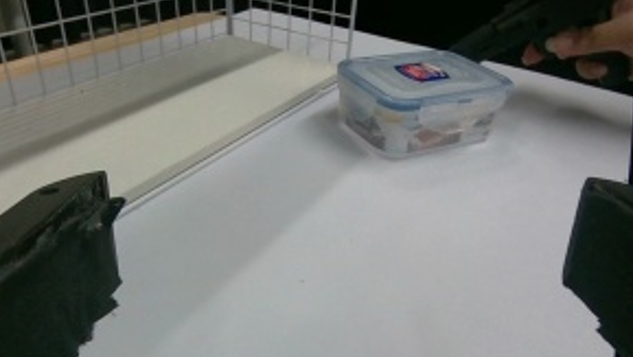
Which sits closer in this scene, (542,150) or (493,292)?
(493,292)

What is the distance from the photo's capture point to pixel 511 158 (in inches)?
15.02

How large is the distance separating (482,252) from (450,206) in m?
0.045

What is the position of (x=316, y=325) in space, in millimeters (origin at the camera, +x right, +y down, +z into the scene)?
(0, 70, 226)

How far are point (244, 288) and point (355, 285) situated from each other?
2.29 inches

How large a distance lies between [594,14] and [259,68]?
29.2 cm

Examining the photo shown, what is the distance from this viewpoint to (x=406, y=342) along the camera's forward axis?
0.222 m

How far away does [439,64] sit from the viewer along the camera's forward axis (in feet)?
1.310

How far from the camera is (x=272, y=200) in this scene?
30.8 centimetres

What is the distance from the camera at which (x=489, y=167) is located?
0.368 m

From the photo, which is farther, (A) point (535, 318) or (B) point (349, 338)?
(A) point (535, 318)

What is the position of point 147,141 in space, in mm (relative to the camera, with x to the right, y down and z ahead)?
(-119, -26, 329)

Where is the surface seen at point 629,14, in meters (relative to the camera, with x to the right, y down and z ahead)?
(0.257, -0.135, 0.399)

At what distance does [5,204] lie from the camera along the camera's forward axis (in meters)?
0.256

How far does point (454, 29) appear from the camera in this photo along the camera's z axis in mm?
669

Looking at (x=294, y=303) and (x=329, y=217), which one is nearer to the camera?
(x=294, y=303)

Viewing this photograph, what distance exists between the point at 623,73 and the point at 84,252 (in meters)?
0.476

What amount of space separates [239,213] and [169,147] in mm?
76

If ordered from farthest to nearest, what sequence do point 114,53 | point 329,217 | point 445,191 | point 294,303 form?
point 114,53, point 445,191, point 329,217, point 294,303

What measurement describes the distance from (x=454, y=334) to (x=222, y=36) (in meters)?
0.427

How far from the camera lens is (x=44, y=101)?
364 mm

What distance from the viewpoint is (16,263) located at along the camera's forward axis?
6.3 cm

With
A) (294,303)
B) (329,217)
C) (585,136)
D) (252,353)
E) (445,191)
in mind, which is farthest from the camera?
(585,136)
